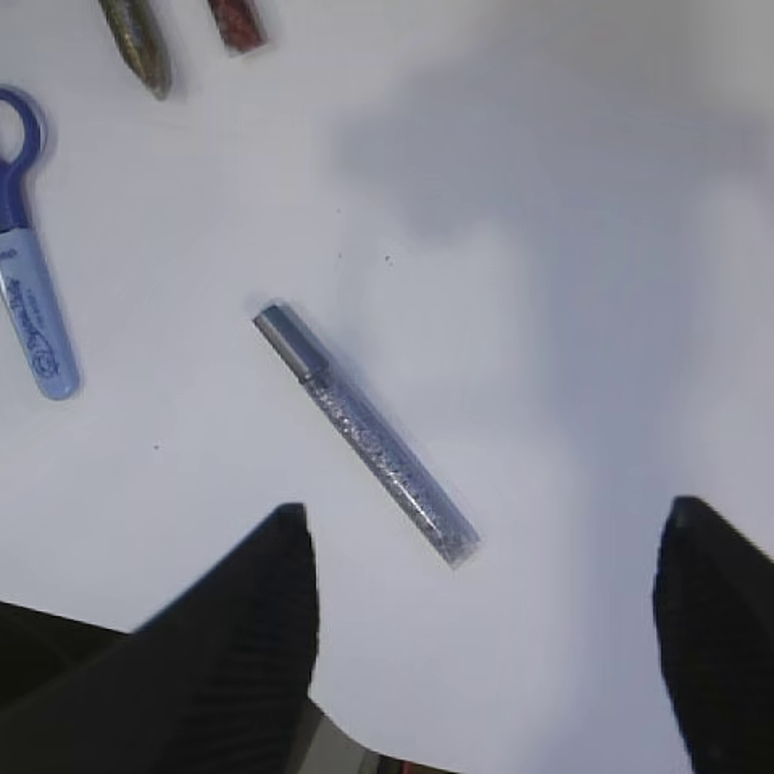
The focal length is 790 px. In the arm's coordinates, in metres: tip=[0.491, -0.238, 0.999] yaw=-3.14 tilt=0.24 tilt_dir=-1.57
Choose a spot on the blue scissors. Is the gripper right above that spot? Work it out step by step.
Blue scissors: at (0, 224)
Spot straight below the gripper: (473, 327)
Error right in the picture ~ -0.184 m
Error up in the picture ~ 0.041 m
Picture right, in the arm's axes = (cos(yaw), sin(yaw)) = (cos(-3.14), sin(-3.14)) = (-1.000, -0.002)
Picture up, in the arm's axes = (-sin(yaw), cos(yaw)) = (0.002, -1.000)
Move = error right * picture right + error up * picture up = -0.184 * (-1.000, -0.002) + 0.041 * (0.002, -1.000) = (0.184, -0.041) m
Target = tip + move = (0.491, -0.238) + (0.184, -0.041) = (0.675, -0.279) m
Distance to move = sqrt(0.184**2 + (-0.041)**2) = 0.189 m
Lined up (within 0.02 m)? 0.189 >= 0.02, so no
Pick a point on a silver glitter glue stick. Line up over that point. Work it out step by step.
Silver glitter glue stick: at (345, 407)
Spot straight below the gripper: (473, 327)
Error right in the picture ~ -0.051 m
Error up in the picture ~ -0.030 m
Picture right, in the arm's axes = (cos(yaw), sin(yaw)) = (cos(-3.14), sin(-3.14)) = (-1.000, -0.002)
Picture up, in the arm's axes = (-sin(yaw), cos(yaw)) = (0.002, -1.000)
Move = error right * picture right + error up * picture up = -0.051 * (-1.000, -0.002) + (-0.030) * (0.002, -1.000) = (0.051, 0.030) m
Target = tip + move = (0.491, -0.238) + (0.051, 0.030) = (0.542, -0.208) m
Distance to move = sqrt(0.051**2 + 0.030**2) = 0.059 m
Lined up before moving (within 0.02 m)? 0.059 >= 0.02, so no
